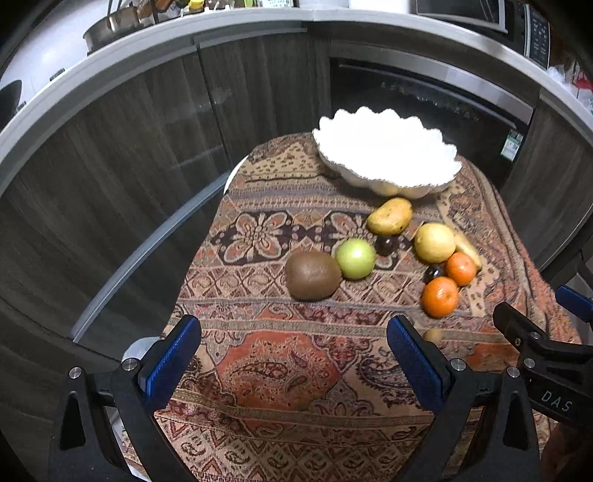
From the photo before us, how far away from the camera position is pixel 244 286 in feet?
0.94

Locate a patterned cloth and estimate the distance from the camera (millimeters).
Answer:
[274, 366], 223 millimeters

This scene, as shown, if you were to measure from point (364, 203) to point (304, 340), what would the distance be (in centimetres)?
23.6

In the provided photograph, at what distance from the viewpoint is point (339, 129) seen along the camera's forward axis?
0.43 m

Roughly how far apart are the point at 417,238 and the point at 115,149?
19.51 inches

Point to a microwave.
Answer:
[519, 22]

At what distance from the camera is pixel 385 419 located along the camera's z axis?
0.578 ft

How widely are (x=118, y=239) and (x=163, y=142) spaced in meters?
0.21

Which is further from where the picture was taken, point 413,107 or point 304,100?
point 304,100

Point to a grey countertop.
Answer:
[111,55]

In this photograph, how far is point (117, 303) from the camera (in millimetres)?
405

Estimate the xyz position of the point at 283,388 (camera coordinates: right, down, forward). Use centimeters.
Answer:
(-1.0, 14.3, 20.9)

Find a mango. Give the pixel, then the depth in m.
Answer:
(389, 221), 0.295 m

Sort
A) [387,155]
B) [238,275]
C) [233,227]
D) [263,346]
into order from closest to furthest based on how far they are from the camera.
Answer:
[263,346] < [238,275] < [233,227] < [387,155]

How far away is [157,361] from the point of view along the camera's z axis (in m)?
0.07

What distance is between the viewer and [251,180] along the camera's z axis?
0.41 m

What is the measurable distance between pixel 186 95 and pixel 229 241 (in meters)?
0.30

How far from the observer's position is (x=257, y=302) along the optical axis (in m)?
0.27

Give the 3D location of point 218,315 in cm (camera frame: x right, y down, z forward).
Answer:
(-9.2, 7.9, 26.3)

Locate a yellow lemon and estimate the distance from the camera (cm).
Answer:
(434, 242), 25.2 cm

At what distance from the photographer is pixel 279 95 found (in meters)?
0.51

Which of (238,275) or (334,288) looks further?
(238,275)

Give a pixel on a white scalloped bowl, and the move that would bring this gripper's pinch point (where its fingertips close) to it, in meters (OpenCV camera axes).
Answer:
(385,156), offset (0.192, -0.234, 0.289)
